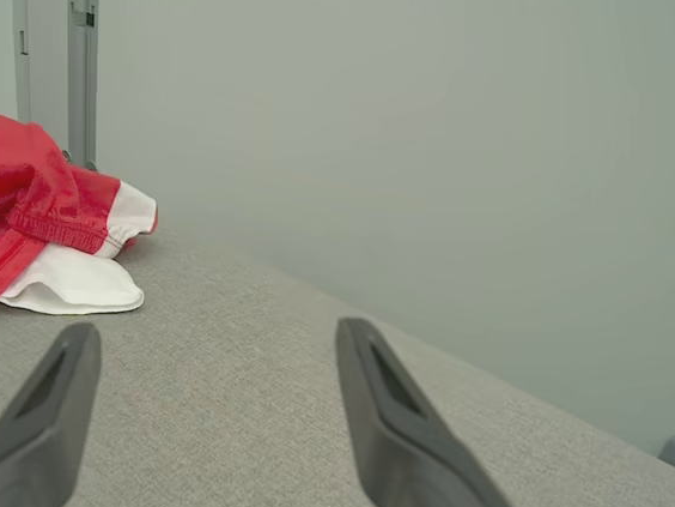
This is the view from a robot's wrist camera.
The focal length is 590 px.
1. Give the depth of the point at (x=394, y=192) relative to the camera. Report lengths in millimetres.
The point at (x=394, y=192) sits about 762 millimetres away.
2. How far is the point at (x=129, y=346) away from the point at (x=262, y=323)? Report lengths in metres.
Just about 0.101 metres.
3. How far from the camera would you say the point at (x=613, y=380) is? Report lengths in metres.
Maybe 0.688 metres.
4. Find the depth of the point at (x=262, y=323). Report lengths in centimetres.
It's roughly 41.3 centimetres from the lens.
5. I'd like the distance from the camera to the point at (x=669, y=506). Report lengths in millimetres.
About 349 millimetres from the camera.
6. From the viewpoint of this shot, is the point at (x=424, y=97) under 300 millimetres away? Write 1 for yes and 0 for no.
0
